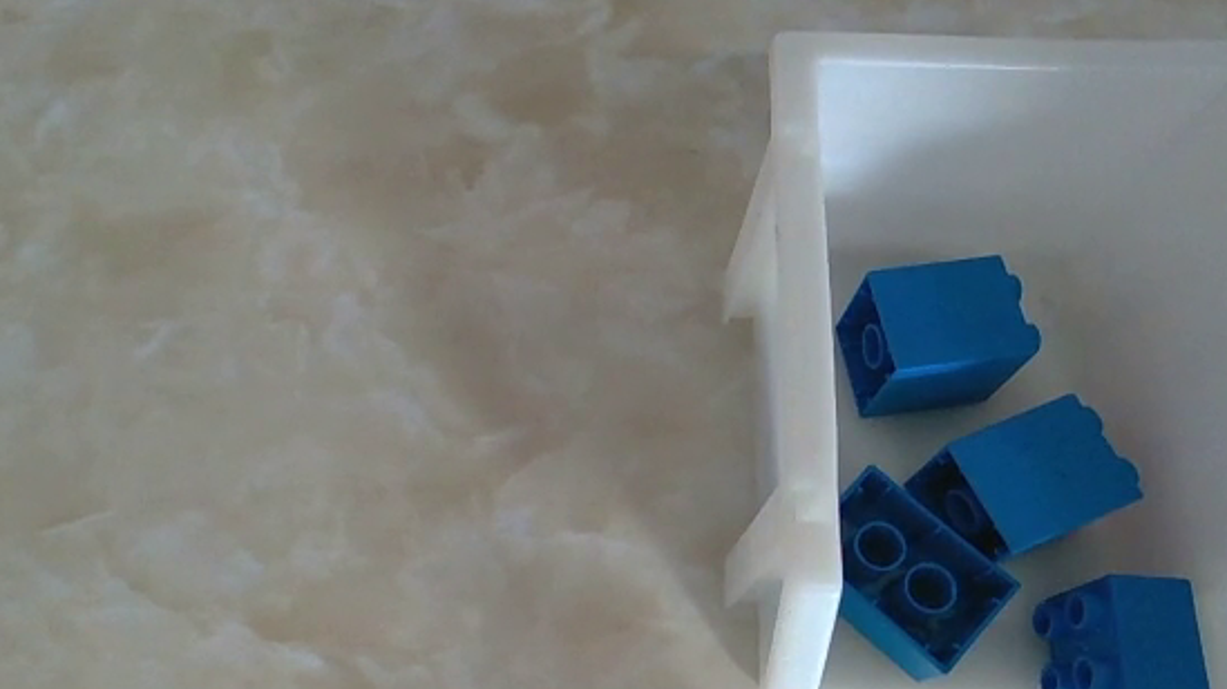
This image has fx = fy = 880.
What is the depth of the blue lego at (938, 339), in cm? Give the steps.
Real size ≈ 4.1 cm
Edge pixels: (929, 265), (947, 405)
Apparent size = √((947 - 929)² + (405 - 265)²) = 141 px
Depth = focal length · real size / apparent size = 880 · 4.1 / 141 = 25.6 cm
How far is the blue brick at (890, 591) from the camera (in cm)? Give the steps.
Real size ≈ 3.5 cm
Edge pixels: (859, 630), (945, 524)
Apparent size = √((945 - 859)² + (630 - 524)²) = 136 px
Depth = focal length · real size / apparent size = 880 · 3.5 / 136 = 22.6 cm
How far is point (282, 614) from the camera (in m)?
0.25
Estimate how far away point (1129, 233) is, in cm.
25.0
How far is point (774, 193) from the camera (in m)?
0.21
